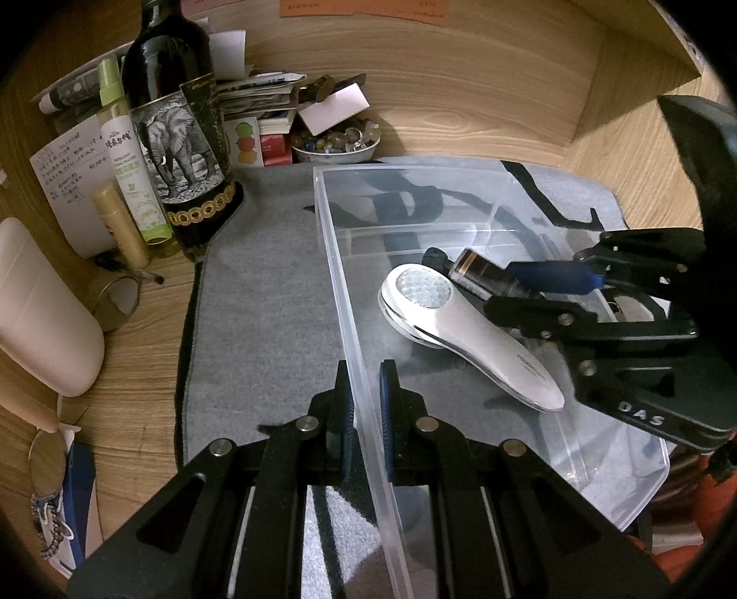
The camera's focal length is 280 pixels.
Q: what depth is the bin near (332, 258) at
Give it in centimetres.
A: 12.9 cm
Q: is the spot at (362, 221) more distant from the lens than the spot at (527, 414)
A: yes
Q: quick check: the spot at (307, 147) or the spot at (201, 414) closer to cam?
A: the spot at (201, 414)
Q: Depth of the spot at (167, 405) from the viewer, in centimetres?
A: 15.5 cm
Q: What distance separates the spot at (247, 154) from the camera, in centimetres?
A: 23.9 cm
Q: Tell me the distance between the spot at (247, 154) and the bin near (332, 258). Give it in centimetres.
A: 19.8 cm
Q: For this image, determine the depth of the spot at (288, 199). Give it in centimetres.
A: 26.5 cm
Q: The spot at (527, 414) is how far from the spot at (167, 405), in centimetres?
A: 25.5 cm
